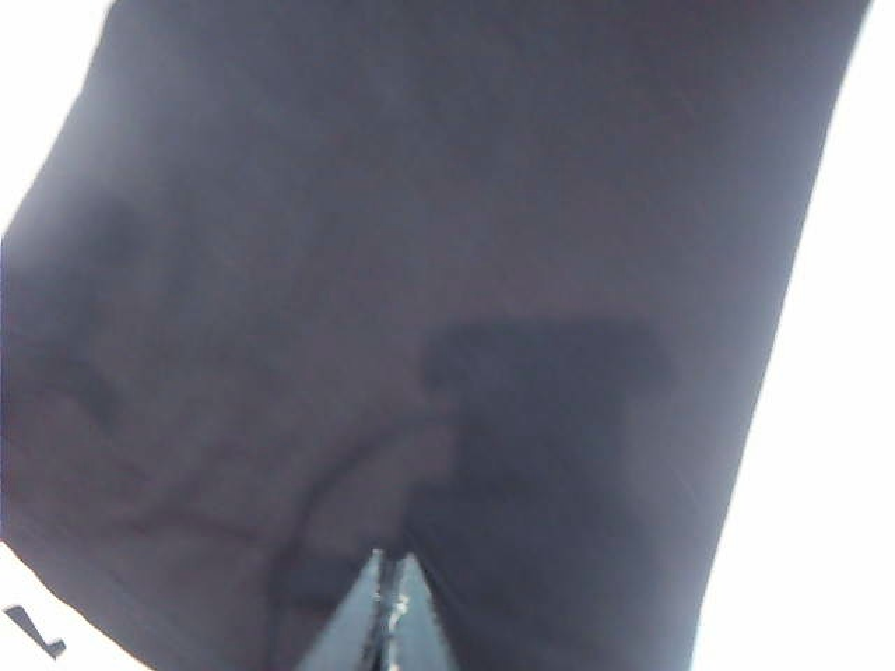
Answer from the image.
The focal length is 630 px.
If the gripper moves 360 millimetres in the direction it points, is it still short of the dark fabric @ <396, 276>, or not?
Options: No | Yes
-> No
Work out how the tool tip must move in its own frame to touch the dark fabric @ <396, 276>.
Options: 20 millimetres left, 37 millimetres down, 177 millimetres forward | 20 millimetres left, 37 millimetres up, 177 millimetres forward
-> 20 millimetres left, 37 millimetres down, 177 millimetres forward
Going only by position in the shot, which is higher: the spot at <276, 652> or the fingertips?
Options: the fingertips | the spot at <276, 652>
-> the fingertips
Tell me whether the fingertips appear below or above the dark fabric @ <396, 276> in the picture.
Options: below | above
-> below
